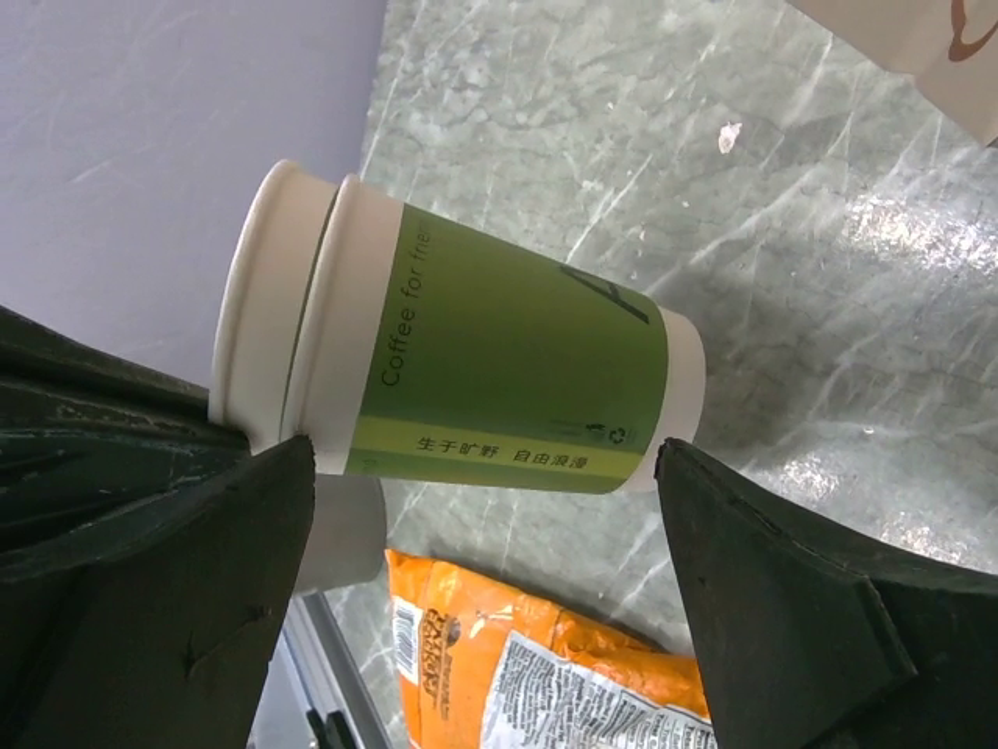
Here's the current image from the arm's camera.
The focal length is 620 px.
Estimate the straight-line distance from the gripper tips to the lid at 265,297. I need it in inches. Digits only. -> 2.4
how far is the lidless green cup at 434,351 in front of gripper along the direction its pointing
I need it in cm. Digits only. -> 1.6
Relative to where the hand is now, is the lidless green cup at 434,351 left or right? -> left
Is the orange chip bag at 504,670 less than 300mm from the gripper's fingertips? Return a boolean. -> True
